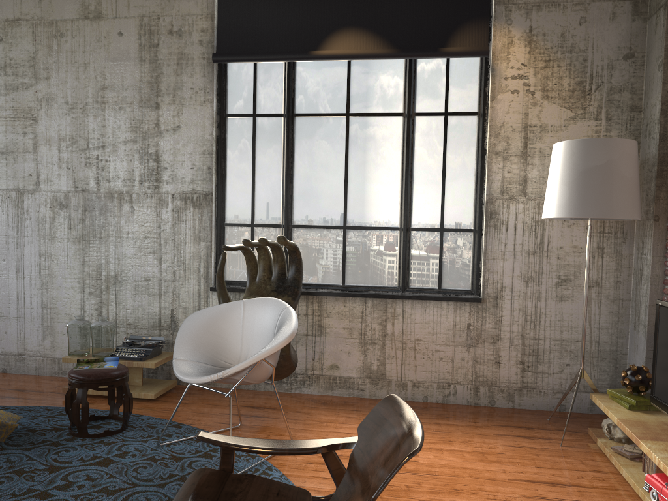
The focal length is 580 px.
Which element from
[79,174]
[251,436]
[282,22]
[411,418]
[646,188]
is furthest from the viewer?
[79,174]

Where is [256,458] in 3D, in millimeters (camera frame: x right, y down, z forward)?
(-522, 1267, 3874)

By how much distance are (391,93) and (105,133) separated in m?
2.77

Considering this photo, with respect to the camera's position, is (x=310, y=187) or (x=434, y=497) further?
(x=310, y=187)

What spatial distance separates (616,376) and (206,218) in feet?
12.9

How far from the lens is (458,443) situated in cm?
424

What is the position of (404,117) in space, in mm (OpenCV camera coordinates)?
(641, -1376, 5233)

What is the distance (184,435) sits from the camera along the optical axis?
4267 millimetres

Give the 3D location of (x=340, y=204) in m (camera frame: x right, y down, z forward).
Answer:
(0.06, -0.60, 5.39)

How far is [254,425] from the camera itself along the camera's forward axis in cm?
453

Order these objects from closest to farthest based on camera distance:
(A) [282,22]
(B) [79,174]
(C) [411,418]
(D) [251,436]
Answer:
(C) [411,418], (D) [251,436], (A) [282,22], (B) [79,174]

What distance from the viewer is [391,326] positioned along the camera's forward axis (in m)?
5.28

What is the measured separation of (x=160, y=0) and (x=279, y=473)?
440 cm

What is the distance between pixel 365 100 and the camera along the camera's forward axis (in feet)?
17.4

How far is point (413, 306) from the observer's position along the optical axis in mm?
5233

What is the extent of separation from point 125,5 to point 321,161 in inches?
94.1

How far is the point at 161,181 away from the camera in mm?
5534

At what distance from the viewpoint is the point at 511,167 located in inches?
198

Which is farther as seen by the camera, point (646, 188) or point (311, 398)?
point (311, 398)

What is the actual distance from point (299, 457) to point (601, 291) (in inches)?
116

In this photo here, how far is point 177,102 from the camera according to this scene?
5463mm

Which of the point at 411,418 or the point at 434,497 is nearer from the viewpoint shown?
the point at 411,418

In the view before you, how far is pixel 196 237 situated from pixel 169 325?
0.90 m
